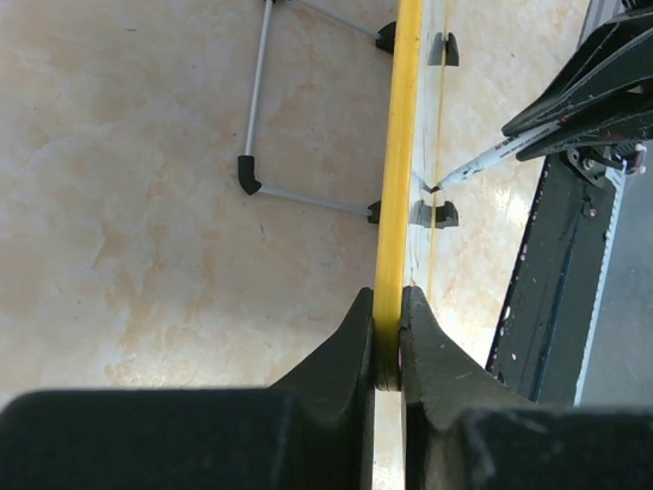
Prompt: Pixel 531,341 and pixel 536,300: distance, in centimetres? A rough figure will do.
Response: 4 cm.

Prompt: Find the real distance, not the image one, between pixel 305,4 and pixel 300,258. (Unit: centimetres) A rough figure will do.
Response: 19 cm.

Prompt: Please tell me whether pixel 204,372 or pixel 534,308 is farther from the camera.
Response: Pixel 534,308.

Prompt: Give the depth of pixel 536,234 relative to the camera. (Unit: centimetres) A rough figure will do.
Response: 49 cm.

